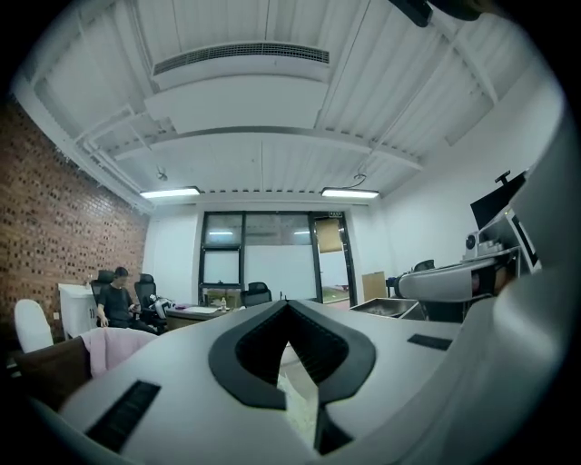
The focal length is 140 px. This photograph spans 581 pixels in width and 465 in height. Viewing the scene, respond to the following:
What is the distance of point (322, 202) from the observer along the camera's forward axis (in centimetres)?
336.6

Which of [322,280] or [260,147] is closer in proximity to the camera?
[260,147]

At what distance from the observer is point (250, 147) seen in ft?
5.98

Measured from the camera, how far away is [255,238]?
3.18m

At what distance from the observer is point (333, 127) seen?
1.61m

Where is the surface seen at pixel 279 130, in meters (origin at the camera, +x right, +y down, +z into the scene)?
(-0.124, -1.214, 1.457)

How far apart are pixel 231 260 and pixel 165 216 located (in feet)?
6.03

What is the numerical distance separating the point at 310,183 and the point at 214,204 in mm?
2223

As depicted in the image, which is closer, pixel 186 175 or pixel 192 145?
pixel 192 145

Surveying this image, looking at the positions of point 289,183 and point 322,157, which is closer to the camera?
point 322,157

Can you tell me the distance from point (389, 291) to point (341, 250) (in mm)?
1574

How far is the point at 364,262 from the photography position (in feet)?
10.84

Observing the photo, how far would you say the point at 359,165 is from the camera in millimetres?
2340

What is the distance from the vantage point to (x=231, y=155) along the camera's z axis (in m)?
1.91

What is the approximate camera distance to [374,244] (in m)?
3.50

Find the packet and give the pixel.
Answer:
(297, 400)

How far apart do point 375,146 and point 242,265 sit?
131.50 inches

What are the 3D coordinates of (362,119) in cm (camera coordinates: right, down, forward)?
(100.1, -151.5, 144.8)
